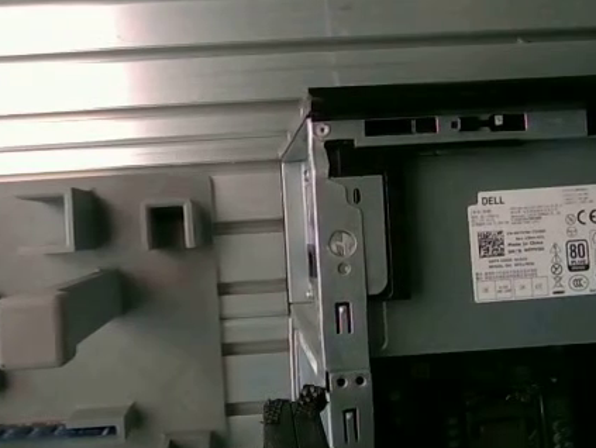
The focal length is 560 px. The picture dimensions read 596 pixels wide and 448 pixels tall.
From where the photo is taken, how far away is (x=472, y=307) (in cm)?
22.0

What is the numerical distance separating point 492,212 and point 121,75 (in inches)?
10.04

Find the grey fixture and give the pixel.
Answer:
(138,355)

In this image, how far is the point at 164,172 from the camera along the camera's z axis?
0.360 m

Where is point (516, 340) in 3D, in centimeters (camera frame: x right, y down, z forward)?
(8.4, 4.5, 22.2)

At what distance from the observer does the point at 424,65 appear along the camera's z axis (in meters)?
0.379

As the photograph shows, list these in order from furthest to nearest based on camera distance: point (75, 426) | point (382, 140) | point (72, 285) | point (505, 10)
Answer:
point (505, 10) → point (75, 426) → point (72, 285) → point (382, 140)

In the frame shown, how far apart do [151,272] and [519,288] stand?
0.739 feet

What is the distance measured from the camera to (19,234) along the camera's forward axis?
0.348 meters

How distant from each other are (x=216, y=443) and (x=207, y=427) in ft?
0.038

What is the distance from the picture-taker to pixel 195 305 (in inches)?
14.20

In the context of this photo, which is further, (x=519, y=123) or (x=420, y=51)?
(x=420, y=51)

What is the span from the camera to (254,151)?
1.211 ft

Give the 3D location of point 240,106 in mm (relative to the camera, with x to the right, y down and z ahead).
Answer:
(-39, -78, 368)

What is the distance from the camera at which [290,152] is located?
1.044 ft

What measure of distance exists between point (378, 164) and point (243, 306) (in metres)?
0.190

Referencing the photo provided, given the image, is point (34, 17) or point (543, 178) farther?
point (34, 17)

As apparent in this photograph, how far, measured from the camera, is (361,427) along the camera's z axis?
20.3 cm
